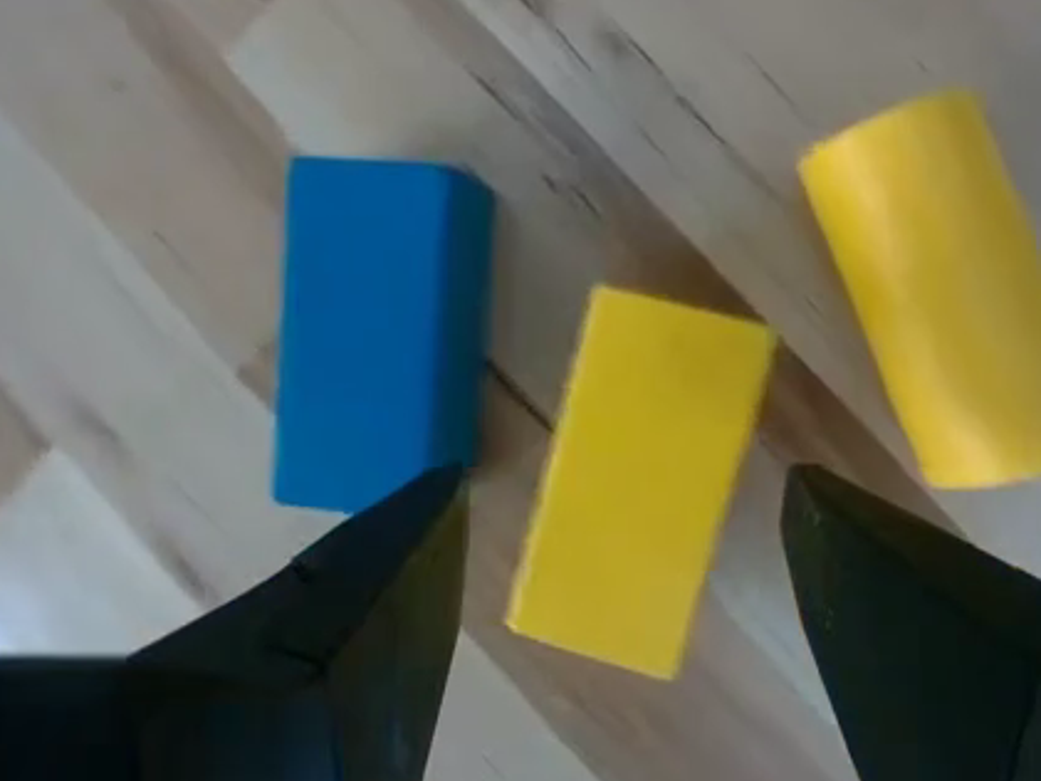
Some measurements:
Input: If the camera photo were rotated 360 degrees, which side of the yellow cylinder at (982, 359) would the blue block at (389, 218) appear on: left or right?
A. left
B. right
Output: A
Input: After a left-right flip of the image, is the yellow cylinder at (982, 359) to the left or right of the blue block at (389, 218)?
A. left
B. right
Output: A
